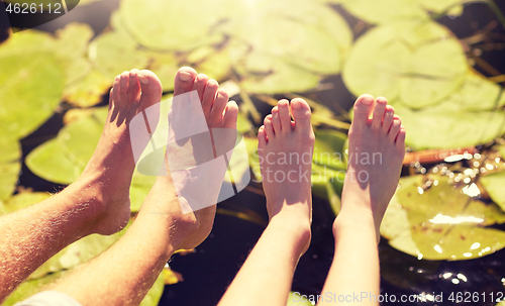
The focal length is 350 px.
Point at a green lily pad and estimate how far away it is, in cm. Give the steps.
Position in the image: (406, 63)
Opposite edges: (344, 66), (466, 61)
Size in the image = sqrt((466 - 344)^2 + (66 - 61)^2) = 122 px
Physical size: about 23.0 cm
Distance from the camera = focal length * physical size / size in the image = 350 * 23.0 / 122 = 66.0 cm
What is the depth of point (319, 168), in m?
0.594
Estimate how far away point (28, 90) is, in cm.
70.3
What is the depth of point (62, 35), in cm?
77.4
